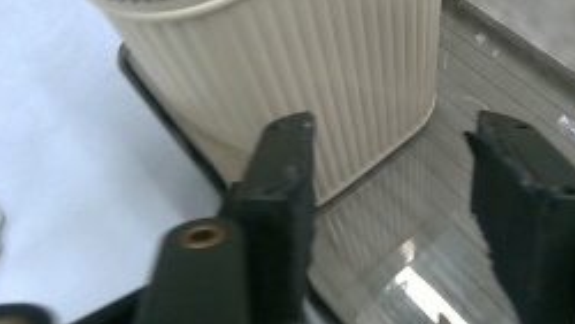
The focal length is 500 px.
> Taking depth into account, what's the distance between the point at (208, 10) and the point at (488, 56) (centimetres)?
16.1 centimetres
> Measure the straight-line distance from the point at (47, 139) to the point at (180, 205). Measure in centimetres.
8.2 centimetres
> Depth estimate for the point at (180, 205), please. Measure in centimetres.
22.0 centimetres
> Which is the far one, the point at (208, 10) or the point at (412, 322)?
the point at (412, 322)
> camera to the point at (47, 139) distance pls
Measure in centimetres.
25.3 centimetres
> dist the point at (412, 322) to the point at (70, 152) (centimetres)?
17.2 centimetres
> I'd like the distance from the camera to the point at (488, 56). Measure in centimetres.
22.0 centimetres
